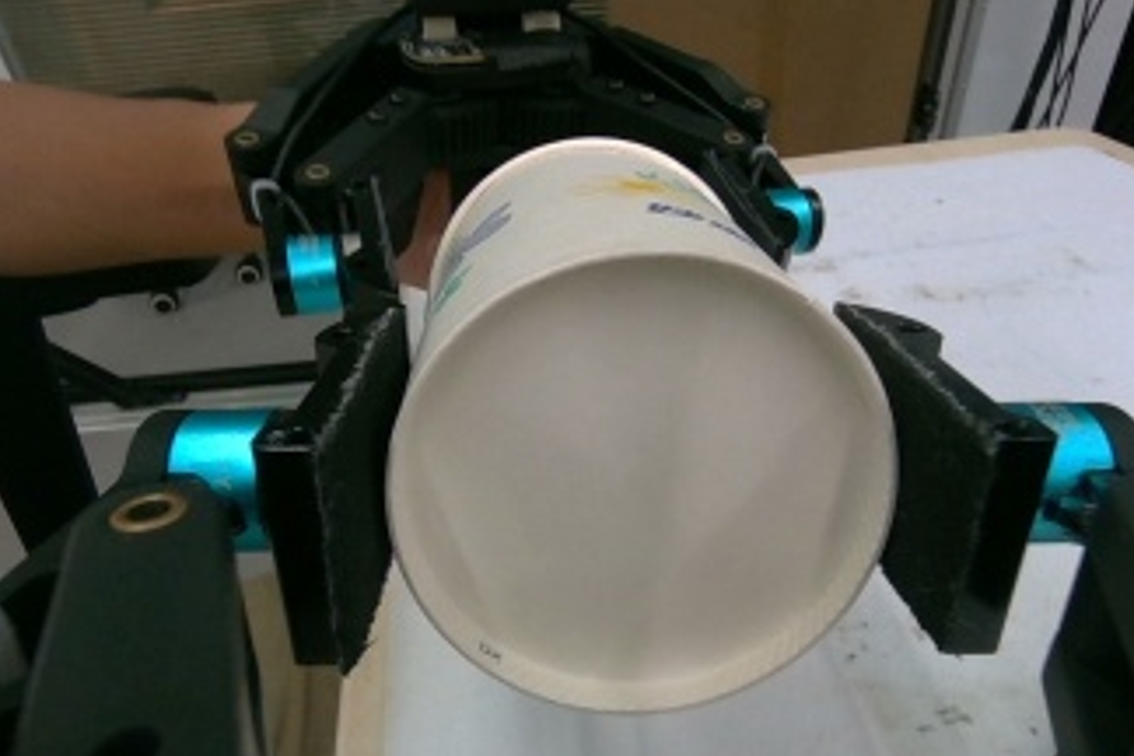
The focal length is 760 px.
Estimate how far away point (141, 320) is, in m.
1.811
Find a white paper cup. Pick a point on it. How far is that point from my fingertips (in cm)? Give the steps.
Where the fingertips would meet: pixel (619, 449), depth ≈ 11.2 cm
White paper cup: pixel (645, 439), depth ≈ 7.6 cm
Forward = object depth - fingertip depth = 7.6 - 11.2 = -3.6 cm
Right of the fingertips ≈ 0.0 cm
Down from the fingertips ≈ -0.3 cm
Total distance = √(forward² + right² + down²) = √((-3.6)² + 0.0² + (-0.3)²) = 3.6 cm
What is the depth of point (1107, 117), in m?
1.262
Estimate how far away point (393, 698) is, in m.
0.232
